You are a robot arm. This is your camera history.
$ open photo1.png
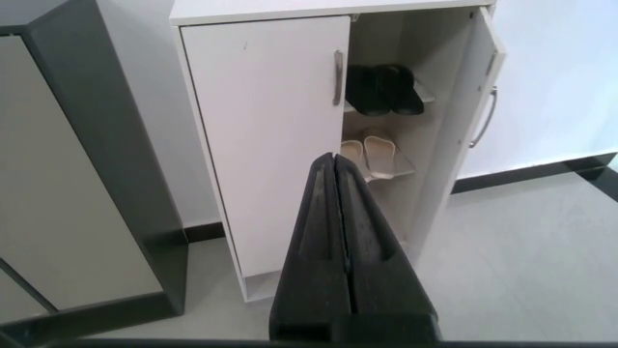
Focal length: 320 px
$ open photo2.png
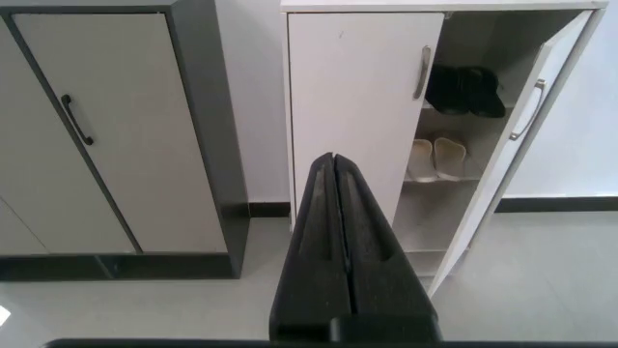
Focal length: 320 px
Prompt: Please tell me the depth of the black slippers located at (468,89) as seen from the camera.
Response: 653 mm

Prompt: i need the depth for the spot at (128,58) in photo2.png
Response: 511 mm

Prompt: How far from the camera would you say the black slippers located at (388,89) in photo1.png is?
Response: 647 mm

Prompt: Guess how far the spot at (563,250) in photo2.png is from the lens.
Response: 1006 mm

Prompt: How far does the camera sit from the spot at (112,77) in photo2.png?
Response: 532 mm

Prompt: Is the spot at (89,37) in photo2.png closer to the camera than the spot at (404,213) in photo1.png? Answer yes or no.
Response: yes

